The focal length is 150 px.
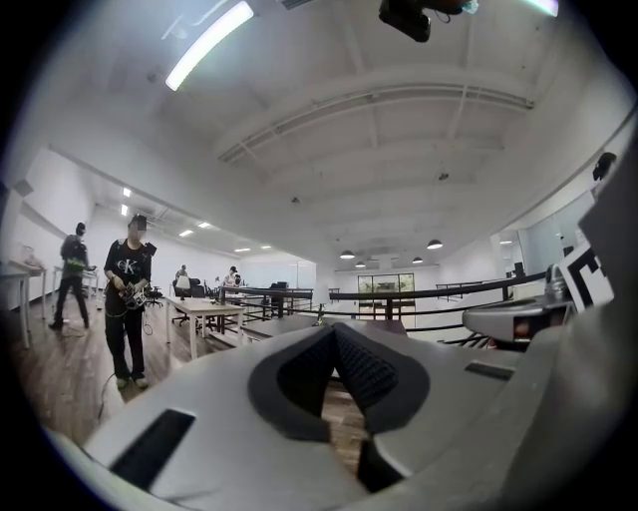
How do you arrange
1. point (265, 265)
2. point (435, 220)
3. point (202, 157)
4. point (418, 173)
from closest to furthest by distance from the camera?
point (202, 157) < point (418, 173) < point (435, 220) < point (265, 265)

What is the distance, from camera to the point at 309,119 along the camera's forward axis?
5.729 feet

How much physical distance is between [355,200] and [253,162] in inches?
114.11

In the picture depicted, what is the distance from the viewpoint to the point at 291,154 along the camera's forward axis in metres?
2.681

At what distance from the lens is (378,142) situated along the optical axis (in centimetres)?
234.7

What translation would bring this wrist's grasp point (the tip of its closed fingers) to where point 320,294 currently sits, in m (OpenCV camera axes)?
(-0.052, 0.322, 1.187)

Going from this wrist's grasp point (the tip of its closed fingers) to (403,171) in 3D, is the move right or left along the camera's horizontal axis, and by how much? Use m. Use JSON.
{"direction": "right", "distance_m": 1.812}

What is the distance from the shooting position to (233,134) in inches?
74.80

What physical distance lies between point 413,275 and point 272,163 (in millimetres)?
7347

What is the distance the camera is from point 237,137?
1961mm

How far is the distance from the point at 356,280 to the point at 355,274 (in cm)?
30.6

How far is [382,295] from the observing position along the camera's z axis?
151.1 centimetres

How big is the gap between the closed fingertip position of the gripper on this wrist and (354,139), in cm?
311.6

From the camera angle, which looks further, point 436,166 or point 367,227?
point 367,227

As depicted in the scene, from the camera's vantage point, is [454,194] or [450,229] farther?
[450,229]

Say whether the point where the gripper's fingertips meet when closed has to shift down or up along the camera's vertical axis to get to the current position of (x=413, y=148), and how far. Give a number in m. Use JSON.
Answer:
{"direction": "up", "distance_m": 2.089}

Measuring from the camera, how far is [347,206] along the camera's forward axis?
4608 millimetres

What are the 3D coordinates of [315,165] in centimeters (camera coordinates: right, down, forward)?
(-21.6, -188.9, 297.4)

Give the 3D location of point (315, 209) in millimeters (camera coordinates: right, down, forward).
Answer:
(-328, -1429, 4813)

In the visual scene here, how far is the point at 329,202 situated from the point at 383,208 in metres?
1.779

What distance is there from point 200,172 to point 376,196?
4205 mm

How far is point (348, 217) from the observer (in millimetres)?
5287

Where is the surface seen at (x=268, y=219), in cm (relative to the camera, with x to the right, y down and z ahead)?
(-151.5, -89.3, 380.9)

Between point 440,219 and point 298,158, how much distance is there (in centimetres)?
517.3

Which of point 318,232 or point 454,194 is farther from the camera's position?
point 318,232

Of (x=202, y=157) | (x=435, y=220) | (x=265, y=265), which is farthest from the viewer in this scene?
(x=265, y=265)

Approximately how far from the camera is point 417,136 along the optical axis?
207.6 centimetres
